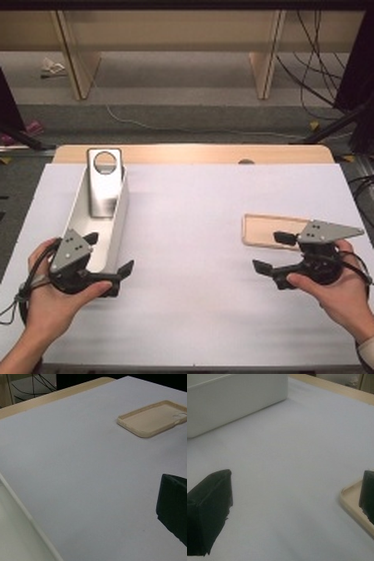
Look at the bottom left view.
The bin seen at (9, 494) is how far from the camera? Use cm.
13.0

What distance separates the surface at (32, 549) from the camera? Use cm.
18.5

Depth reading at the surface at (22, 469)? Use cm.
27.1

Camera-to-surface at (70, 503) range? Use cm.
23.6

